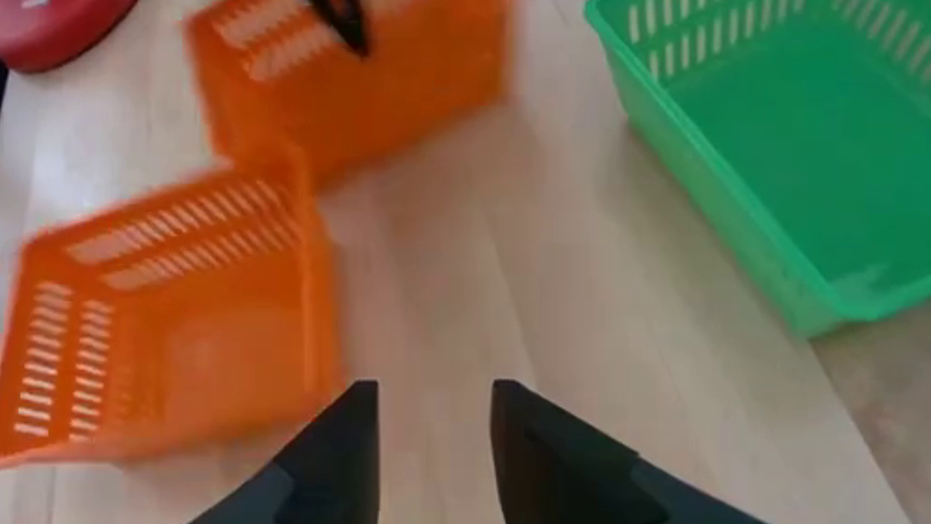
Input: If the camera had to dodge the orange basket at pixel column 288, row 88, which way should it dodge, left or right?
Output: right
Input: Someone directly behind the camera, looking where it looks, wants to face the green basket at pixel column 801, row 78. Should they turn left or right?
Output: right
